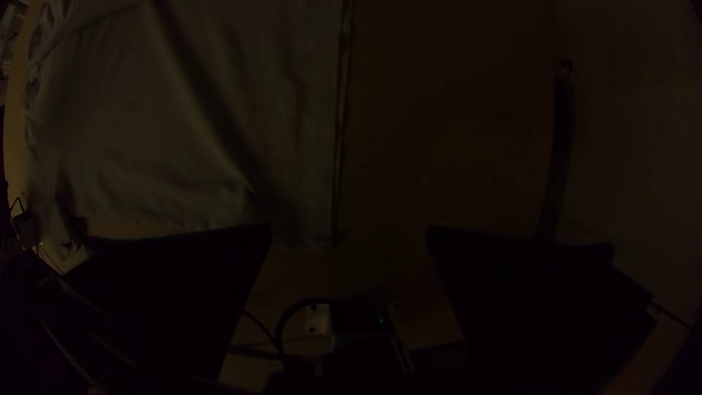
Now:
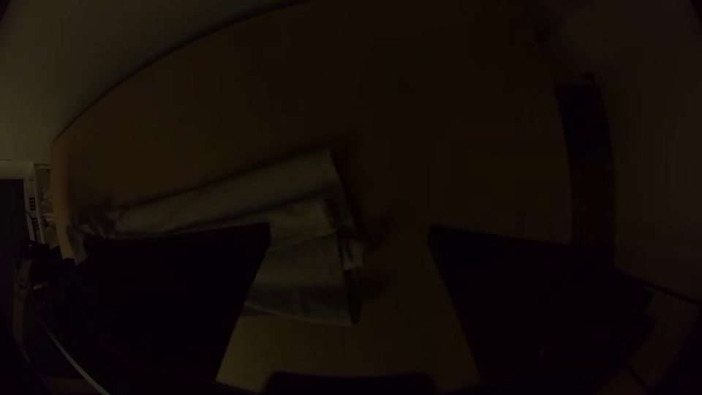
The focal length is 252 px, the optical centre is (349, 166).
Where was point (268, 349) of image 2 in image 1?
[200, 98]
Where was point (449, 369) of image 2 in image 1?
[432, 192]
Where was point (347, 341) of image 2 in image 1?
[314, 88]
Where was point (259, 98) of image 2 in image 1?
out of view
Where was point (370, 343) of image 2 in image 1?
[343, 98]
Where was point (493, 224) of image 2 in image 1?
[488, 20]
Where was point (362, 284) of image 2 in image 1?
[355, 13]
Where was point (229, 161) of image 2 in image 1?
out of view
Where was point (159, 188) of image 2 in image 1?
out of view
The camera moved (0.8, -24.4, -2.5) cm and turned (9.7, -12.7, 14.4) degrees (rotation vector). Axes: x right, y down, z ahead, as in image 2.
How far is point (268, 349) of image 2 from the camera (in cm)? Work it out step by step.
Same point in image 1: (200, 98)
Lens distortion: too large to triangulate
Estimated depth ≈ 26.1 cm
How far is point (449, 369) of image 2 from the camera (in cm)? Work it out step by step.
Same point in image 1: (432, 192)
Lens distortion: too large to triangulate
Estimated depth ≈ 24.4 cm
